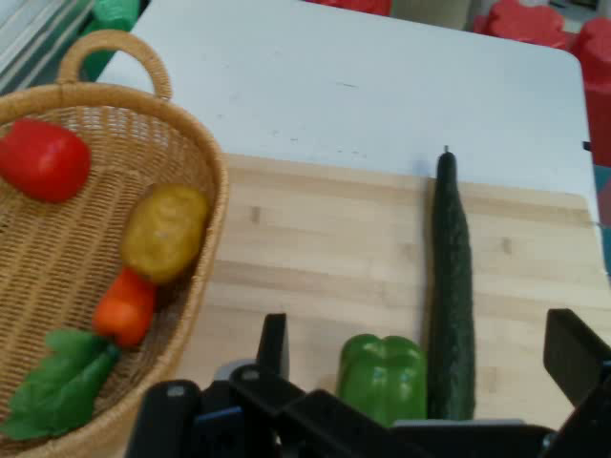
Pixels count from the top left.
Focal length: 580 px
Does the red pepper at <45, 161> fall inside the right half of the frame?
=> no
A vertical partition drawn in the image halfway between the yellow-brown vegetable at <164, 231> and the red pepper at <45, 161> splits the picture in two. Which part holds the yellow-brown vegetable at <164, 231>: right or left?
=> right
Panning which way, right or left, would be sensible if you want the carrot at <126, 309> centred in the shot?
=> left
